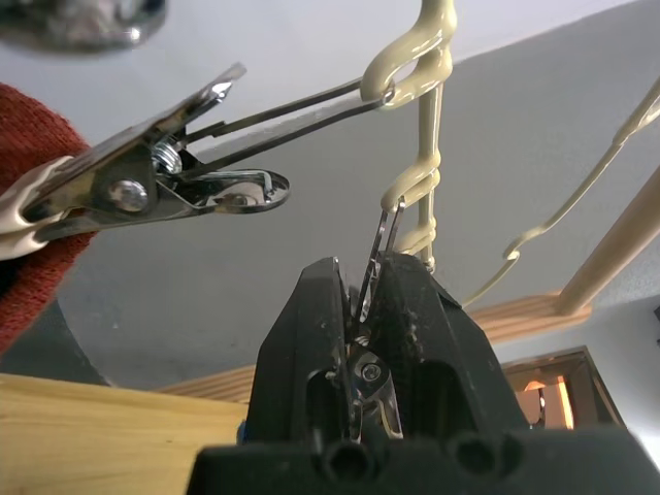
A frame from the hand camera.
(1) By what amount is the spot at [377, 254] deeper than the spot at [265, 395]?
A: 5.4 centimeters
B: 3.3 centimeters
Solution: B: 3.3 centimeters
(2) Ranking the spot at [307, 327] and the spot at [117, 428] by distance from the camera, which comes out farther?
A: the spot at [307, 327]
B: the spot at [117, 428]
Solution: B: the spot at [117, 428]
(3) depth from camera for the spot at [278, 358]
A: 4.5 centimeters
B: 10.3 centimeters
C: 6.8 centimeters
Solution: C: 6.8 centimeters
